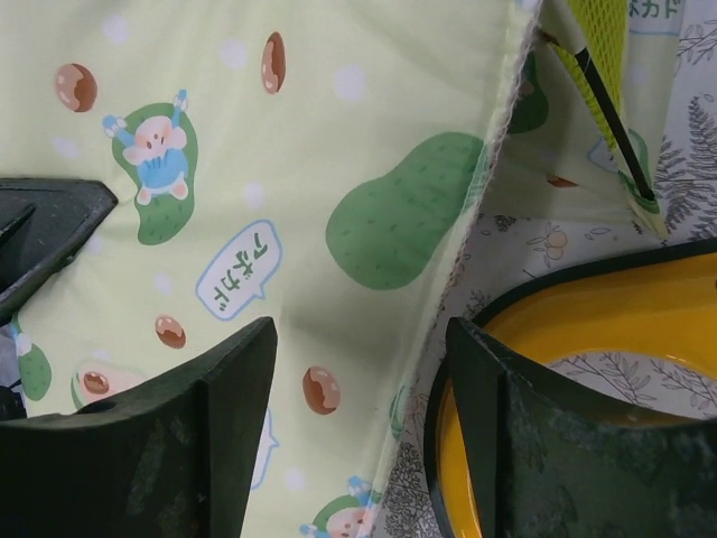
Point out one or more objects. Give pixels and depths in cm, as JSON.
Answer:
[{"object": "speech bubble", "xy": [239, 269], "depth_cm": 16.3}, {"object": "avocado-print mat", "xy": [336, 112], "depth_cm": 13.1}]

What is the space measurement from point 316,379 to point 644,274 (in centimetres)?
17.0

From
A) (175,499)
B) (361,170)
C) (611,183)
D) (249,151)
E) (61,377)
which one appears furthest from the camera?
(611,183)

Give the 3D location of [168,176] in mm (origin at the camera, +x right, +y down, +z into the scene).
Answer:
(-78, -39, 176)

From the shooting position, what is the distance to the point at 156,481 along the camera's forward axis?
67mm

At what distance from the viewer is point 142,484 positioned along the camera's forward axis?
0.064 meters

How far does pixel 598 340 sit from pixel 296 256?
0.140 meters

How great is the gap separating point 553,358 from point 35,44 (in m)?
0.253

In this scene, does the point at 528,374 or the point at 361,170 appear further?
the point at 361,170

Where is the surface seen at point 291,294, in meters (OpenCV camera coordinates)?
(-0.025, 0.007, 0.153)

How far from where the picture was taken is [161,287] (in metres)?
0.182

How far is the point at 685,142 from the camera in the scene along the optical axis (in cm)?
22.0

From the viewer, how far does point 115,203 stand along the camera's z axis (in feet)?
0.628

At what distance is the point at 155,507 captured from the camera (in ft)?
0.225

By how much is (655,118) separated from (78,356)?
31.0 centimetres

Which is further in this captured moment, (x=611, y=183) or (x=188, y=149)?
(x=611, y=183)

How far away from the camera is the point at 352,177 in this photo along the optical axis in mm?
133

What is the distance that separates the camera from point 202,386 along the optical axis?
88 millimetres
